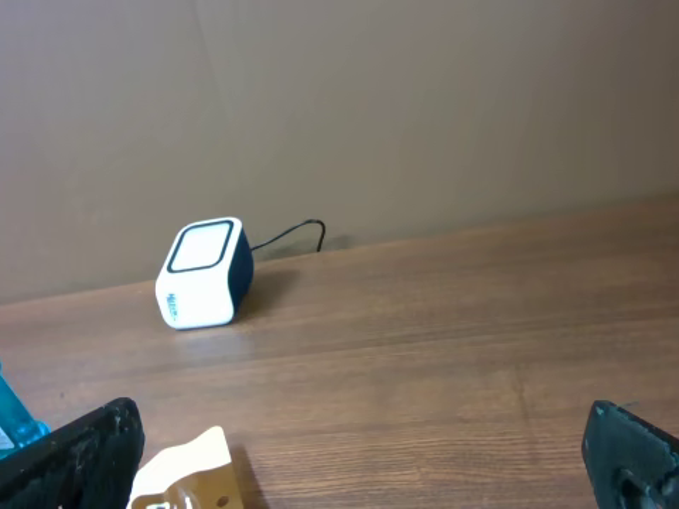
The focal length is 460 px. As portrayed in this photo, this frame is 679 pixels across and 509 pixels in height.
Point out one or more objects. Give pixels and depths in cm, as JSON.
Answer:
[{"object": "scanner", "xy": [205, 273], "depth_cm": 51.4}]

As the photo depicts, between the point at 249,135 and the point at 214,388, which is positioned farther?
the point at 249,135

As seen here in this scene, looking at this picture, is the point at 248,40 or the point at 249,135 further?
the point at 249,135

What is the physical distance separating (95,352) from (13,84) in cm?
36.5

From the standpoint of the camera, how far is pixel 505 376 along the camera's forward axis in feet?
1.156

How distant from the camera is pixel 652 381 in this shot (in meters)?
0.313

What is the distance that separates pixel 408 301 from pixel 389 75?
0.273 meters

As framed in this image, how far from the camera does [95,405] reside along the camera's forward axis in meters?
0.447

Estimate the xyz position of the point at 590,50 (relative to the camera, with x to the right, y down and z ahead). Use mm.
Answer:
(289, -235, 508)

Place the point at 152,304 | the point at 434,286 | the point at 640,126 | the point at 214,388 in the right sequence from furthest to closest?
1. the point at 152,304
2. the point at 640,126
3. the point at 434,286
4. the point at 214,388

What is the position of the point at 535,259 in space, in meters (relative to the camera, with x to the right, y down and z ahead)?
(0.219, 0.006, 0.500)

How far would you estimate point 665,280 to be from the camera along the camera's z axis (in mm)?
411

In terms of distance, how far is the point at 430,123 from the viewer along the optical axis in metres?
0.565

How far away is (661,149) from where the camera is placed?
545mm

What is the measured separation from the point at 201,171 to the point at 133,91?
127mm

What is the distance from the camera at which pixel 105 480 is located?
84 millimetres

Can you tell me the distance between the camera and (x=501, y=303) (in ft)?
1.444

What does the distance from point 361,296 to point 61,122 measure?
462 mm
